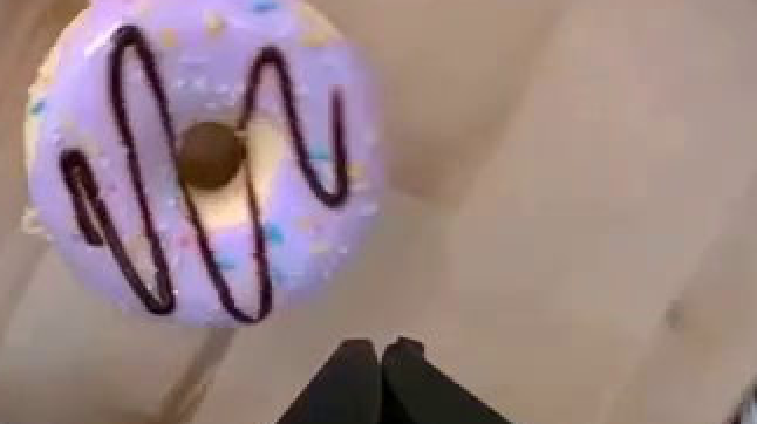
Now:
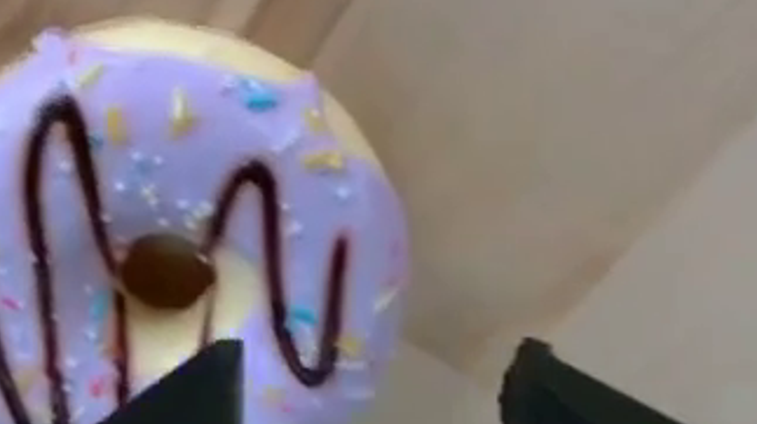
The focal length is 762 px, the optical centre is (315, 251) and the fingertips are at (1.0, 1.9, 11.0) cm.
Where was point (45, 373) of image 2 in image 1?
[146, 237]
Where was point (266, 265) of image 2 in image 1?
[288, 122]
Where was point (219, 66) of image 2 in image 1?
out of view
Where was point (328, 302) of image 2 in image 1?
[335, 141]
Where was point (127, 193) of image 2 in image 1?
[185, 87]
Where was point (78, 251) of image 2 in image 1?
[155, 139]
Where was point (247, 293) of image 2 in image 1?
[276, 149]
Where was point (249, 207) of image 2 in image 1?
[270, 81]
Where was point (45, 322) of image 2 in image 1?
[140, 198]
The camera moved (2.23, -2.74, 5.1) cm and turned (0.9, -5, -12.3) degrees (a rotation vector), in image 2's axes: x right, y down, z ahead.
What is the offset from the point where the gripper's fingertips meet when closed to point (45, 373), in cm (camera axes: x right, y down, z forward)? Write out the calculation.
In image 1: (146, 237)
Lens distortion: small
Without the rotation = (146, 237) rotated by (-0.9, 5, 12.3) degrees = (220, 221)
Parallax in x = 220 - 45 = 175 px
Pixels from centre = 220 - 315 = -95 px
Depth = (focal length * move right - pixels from centre * move ahead) / parallax = (762 * 2.23 - (-95) * 5.1) / 175 = (1699.26 - (-484.5)) / 175 = 2183.76 / 175 = 12.5 cm
Right of the camera = (x - centre x) * depth / focal length = (45 - 315) * 12.5 / 762 = -4.4 cm
Down from the camera = (y - centre y) * depth / focal length = (373 - 251) * 12.5 / 762 = 2.0 cm
Offset = (right, down, depth) - fingertips = (-4.4, 2.0, 12.5) - (1.0, 1.9, 11.0) = (-5.4, 0.1, 1.5) cm
Between the fingers? no
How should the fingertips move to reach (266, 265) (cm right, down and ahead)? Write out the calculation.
In image 1: (288, 122)
Lens distortion: small
Without the rotation = (288, 122) rotated by (-0.9, 5, 12.3) degrees = (381, 138)
Parallax in y = 138 - 265 = -127 px
Pixels from centre = 138 - 251 = -113 px
Depth = (focal length * move down - pixels from centre * move ahead) / parallax = (762 * (-2.74) - (-113) * 5.1) / (-127) = (-2087.88 - (-576.3)) / (-127) = -1511.58 / (-127) = 11.9 cm
Right of the camera = (x - centre x) * depth / focal length = (266 - 315) * 11.9 / 762 = -0.8 cm
Down from the camera = (y - centre y) * depth / focal length = (265 - 251) * 11.9 / 762 = 0.2 cm
Offset = (right, down, depth) - fingertips = (-0.8, 0.2, 11.9) - (1.0, 1.9, 11.0) = (-1.8, -1.7, 0.9) cm
Between the fingers? maybe
